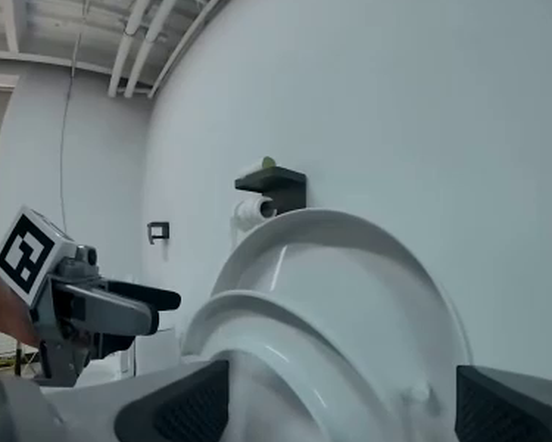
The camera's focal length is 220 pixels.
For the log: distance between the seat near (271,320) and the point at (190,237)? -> 96.6 cm
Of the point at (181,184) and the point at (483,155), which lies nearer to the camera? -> the point at (483,155)
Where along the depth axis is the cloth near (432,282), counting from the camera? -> not in frame
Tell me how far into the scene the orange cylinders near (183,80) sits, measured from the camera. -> can't see any orange cylinders
